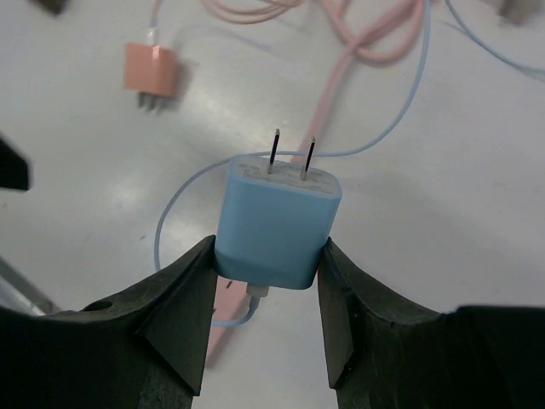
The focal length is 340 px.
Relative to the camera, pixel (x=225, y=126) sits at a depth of 32.7 centimeters.
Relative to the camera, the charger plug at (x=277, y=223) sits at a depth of 12.1 centimeters.
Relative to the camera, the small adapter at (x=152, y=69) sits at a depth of 30.6 centimeters.
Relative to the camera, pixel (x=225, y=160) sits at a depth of 32.4 centimeters.
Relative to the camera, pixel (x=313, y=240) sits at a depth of 12.5 centimeters.
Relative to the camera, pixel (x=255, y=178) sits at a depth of 11.7 centimeters.
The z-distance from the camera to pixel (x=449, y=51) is 30.4 centimeters.
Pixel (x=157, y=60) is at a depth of 30.5 centimeters.
